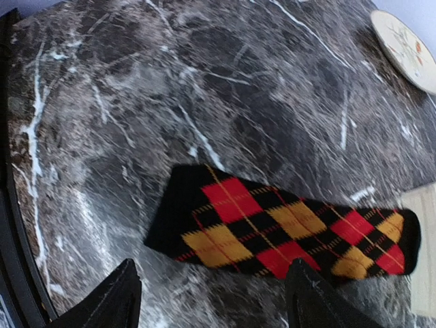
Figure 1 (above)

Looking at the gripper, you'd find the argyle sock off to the right in this shot.
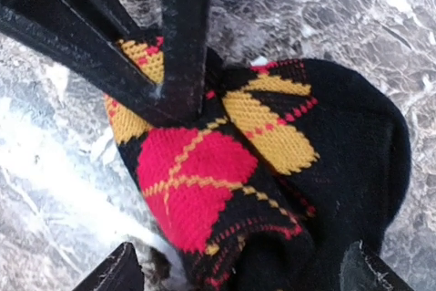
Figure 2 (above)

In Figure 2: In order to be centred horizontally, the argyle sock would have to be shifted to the left.
